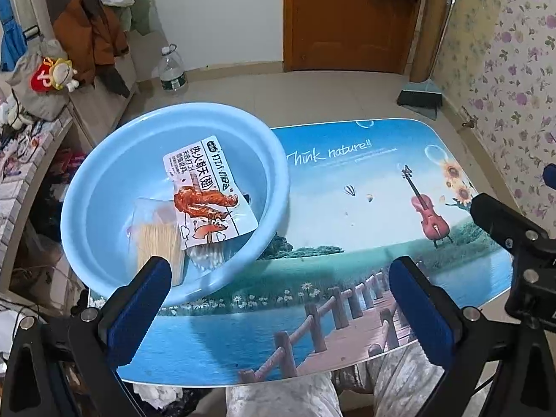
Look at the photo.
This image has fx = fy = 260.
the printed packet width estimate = 6.8 cm.
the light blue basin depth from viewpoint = 30.4 cm.
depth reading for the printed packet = 24.0 cm.
